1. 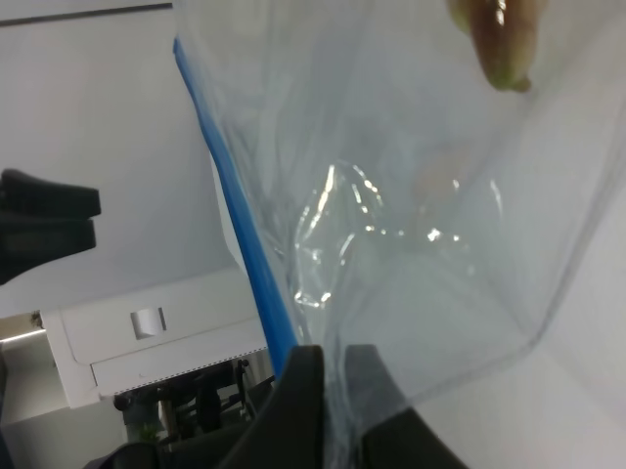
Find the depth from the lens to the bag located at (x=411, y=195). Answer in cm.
approx. 29.8 centimeters

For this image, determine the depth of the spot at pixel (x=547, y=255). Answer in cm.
approx. 23.3 centimeters

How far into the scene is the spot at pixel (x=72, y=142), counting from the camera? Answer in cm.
approx. 74.5 centimeters

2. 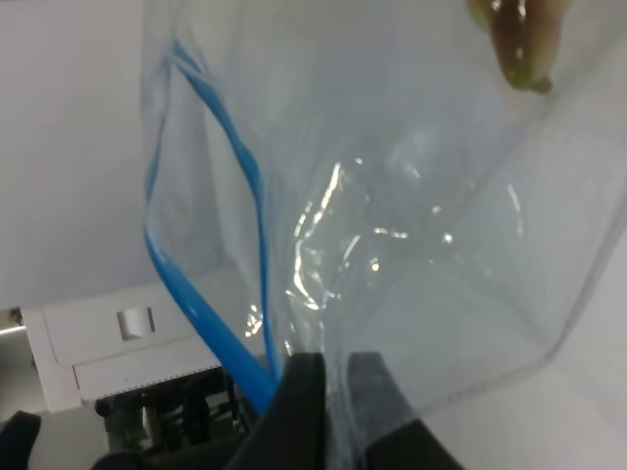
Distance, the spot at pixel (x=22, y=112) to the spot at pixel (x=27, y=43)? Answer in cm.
approx. 8.0 centimeters

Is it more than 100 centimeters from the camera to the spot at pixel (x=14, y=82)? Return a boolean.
false

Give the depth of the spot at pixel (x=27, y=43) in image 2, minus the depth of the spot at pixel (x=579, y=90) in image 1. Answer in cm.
43.5 centimeters

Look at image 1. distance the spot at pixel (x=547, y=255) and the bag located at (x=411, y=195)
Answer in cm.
approx. 8.2 centimeters

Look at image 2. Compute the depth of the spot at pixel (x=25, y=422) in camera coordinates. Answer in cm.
approx. 9.5 centimeters

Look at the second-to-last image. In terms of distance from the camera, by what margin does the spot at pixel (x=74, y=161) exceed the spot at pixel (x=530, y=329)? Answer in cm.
approx. 51.7 centimeters

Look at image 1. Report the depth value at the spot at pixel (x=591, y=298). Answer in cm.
approx. 21.3 centimeters

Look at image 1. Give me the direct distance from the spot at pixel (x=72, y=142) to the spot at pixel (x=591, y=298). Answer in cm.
approx. 67.9 centimeters

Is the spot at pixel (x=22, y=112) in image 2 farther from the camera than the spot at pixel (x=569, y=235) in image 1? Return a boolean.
true

